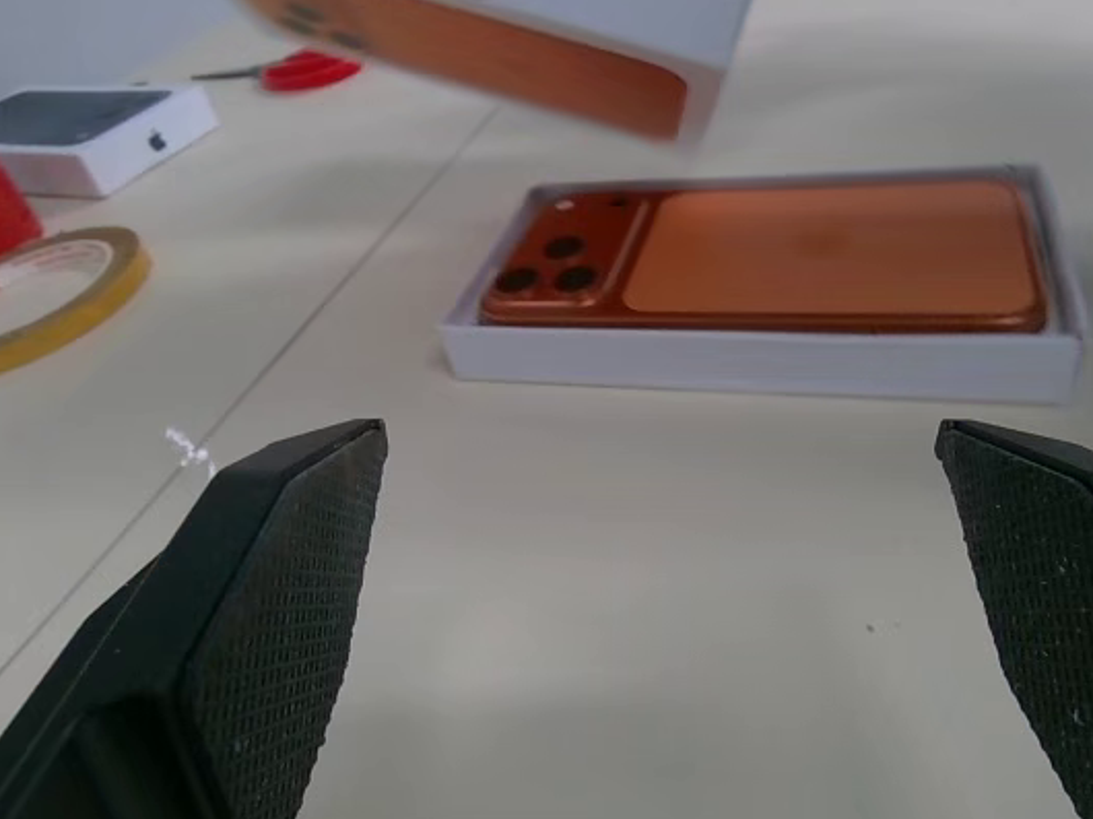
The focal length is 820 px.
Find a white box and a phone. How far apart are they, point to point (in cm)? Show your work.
White box: pixel (898, 366), depth ≈ 21.2 cm
Phone: pixel (650, 277), depth ≈ 24.3 cm
Difference in the image plane ≈ 6.8 cm
Depth difference = 24.3 − 21.2 = 3.1 cm
Distance = √(difference in the image plane² + depth difference²) = √(6.8² + 3.1²) = 7.5 cm
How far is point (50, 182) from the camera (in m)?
0.47
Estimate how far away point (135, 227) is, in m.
0.42
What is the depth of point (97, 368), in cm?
31.4
